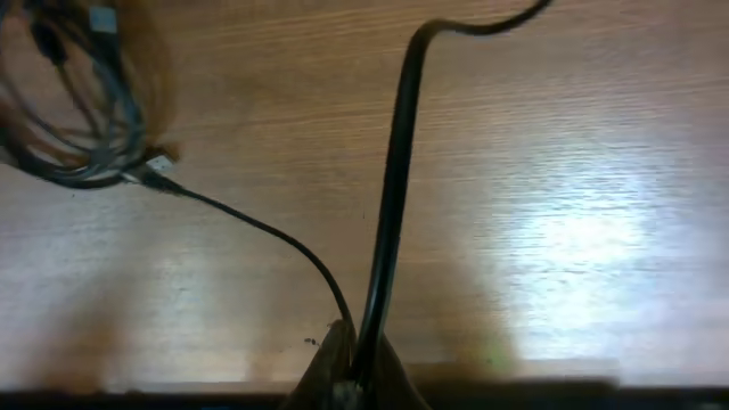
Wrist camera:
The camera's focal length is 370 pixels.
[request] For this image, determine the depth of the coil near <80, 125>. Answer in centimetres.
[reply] 24.2 centimetres
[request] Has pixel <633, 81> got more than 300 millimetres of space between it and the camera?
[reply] no
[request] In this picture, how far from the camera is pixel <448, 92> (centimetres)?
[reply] 21.2 centimetres
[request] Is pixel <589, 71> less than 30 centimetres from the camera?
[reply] yes
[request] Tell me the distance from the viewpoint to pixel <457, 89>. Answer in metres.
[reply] 0.211 metres
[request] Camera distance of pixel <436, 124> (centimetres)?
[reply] 22.1 centimetres
